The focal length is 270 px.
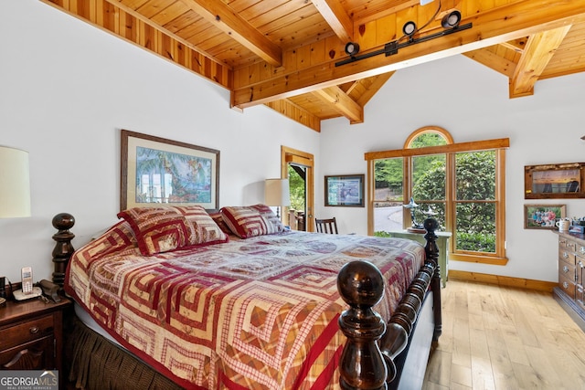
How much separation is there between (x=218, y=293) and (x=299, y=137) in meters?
3.85

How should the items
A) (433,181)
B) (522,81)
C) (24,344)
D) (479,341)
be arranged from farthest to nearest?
(433,181)
(522,81)
(479,341)
(24,344)

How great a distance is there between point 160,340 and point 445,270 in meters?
3.30

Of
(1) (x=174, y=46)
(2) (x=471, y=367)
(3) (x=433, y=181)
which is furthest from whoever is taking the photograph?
(3) (x=433, y=181)

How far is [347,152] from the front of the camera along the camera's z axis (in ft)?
16.2

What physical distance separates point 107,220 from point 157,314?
1348 millimetres

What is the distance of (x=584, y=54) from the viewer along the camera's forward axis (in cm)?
309

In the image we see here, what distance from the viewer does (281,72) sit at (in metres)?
2.97

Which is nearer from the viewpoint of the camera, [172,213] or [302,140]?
[172,213]

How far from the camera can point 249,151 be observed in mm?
3588

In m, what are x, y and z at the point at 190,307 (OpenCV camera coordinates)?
(-0.42, 0.47, 1.10)

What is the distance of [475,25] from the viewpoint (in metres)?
1.99

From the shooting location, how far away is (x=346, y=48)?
241 centimetres

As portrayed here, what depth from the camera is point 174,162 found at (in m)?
2.61

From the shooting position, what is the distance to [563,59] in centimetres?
322

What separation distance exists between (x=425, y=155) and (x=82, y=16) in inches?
173

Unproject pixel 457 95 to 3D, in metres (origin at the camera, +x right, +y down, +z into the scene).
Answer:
(2.48, -1.50, 3.99)

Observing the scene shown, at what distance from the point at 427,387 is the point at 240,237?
1784 millimetres

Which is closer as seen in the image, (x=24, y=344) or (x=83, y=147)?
(x=24, y=344)

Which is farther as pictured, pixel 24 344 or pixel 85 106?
pixel 85 106

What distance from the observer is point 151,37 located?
2475 millimetres

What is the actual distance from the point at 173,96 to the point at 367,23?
6.50 ft

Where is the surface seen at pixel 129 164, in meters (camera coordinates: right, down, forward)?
(-1.40, -0.26, 2.28)
